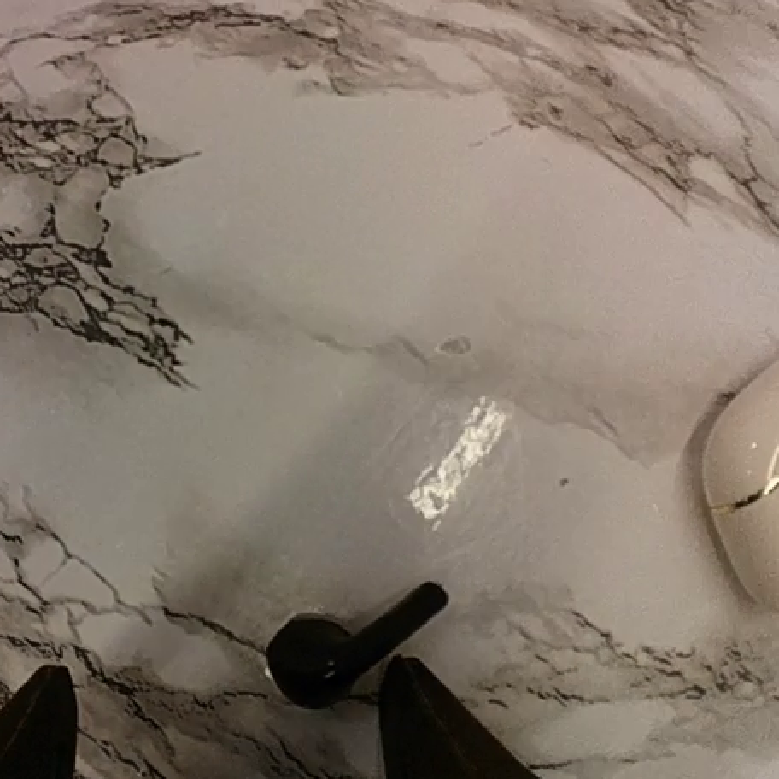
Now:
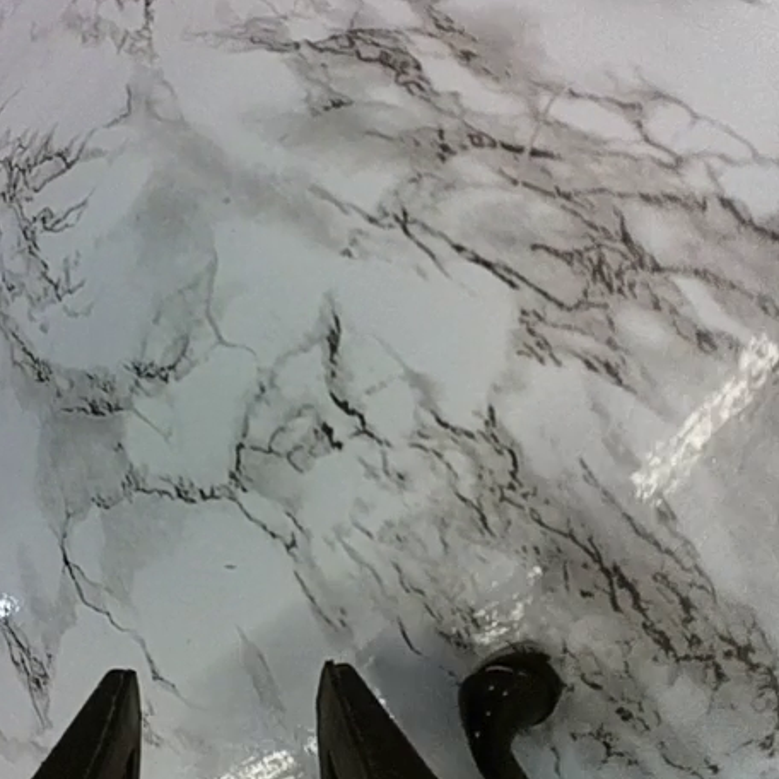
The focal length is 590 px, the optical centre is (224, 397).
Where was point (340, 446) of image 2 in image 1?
out of view
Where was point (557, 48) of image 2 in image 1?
out of view
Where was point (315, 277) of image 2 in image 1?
out of view
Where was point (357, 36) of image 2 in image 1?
out of view
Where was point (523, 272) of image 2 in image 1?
out of view
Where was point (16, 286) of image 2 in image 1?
out of view
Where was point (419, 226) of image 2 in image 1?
out of view
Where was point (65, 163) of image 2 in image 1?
out of view
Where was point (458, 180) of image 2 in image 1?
out of view
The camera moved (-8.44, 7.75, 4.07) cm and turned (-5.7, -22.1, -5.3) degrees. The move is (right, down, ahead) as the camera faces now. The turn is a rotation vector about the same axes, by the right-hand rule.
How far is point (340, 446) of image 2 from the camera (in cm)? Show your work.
Same point in image 1: out of view, so can't triangulate
Depth ≈ 11.9 cm
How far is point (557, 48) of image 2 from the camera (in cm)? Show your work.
Same point in image 1: out of view, so can't triangulate
Depth ≈ 10.4 cm
